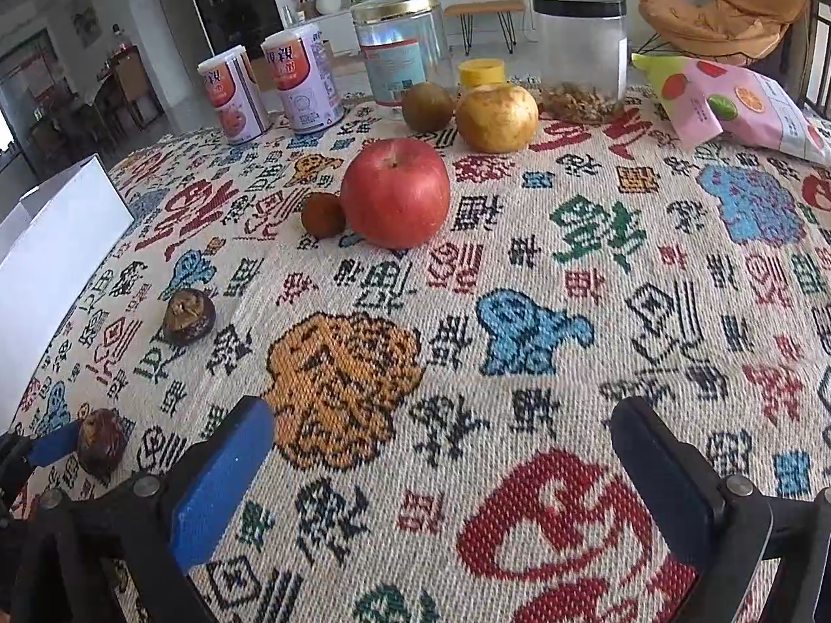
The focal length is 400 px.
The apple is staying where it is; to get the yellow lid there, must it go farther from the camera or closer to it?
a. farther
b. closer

b.

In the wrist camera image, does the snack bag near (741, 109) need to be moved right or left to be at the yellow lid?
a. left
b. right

a.

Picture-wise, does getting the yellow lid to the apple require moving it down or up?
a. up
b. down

b.

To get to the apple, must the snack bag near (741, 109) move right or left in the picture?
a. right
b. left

b.

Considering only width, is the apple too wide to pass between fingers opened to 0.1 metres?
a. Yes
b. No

b.

